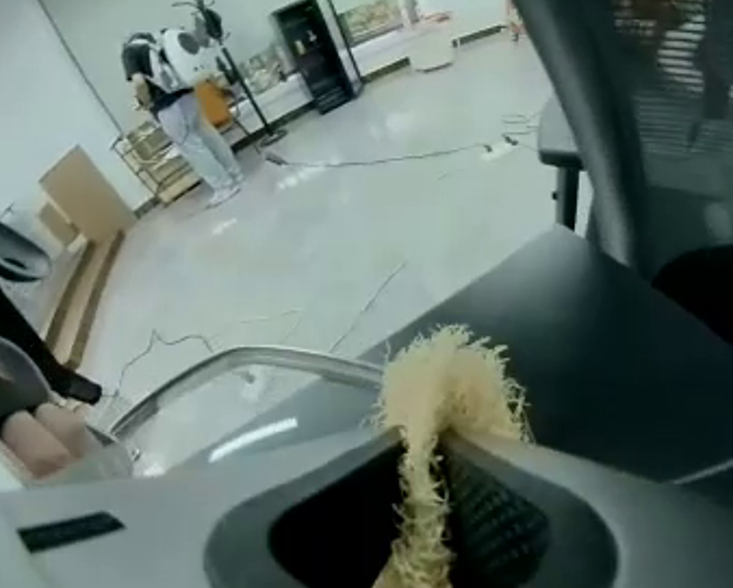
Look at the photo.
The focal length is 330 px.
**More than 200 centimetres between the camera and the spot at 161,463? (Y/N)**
N

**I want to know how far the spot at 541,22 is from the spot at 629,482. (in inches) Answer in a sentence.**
Between the spot at 541,22 and the spot at 629,482, the distance is 6 inches.

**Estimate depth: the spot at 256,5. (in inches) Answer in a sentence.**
Along the camera's viewing axis, the spot at 256,5 is 96 inches out.

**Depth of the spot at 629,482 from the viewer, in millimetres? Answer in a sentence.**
The distance between the lens and the spot at 629,482 is 49 millimetres.

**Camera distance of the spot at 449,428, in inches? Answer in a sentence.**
In camera coordinates, the spot at 449,428 has a depth of 4 inches.

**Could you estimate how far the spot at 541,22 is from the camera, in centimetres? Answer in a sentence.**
The z-distance from the camera to the spot at 541,22 is 9 centimetres.

